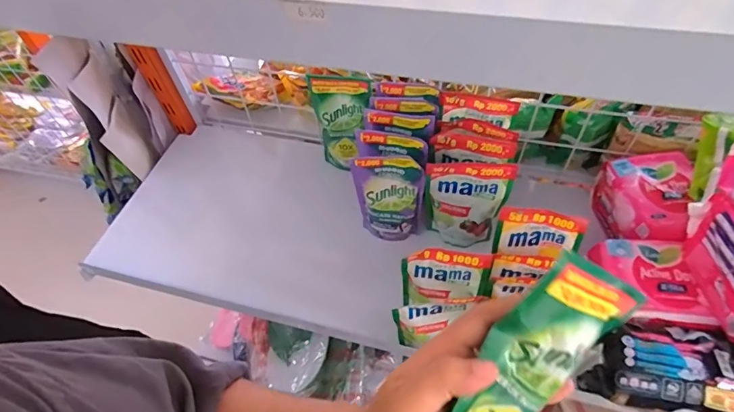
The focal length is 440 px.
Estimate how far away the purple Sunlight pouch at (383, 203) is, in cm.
53.9
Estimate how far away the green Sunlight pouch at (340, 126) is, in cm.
61.2
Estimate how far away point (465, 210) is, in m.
0.508
